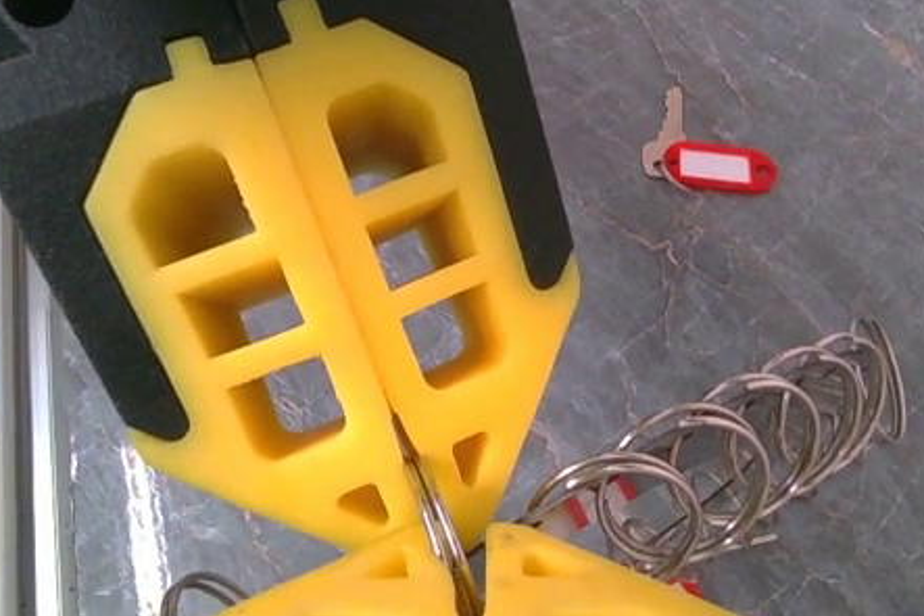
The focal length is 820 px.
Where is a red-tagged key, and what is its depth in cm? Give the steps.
Position in the image: (699, 166)
Endpoints: (663, 162), (777, 175)
Span in the image = sqrt((777 - 663)^2 + (175 - 162)^2) = 115 px
Physical span: about 4.9 cm
Distance = focal length * physical span / span in the image = 820 * 4.9 / 115 = 34.9 cm
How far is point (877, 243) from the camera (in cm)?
32.9
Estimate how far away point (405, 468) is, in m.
0.093
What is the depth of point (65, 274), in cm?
8.1
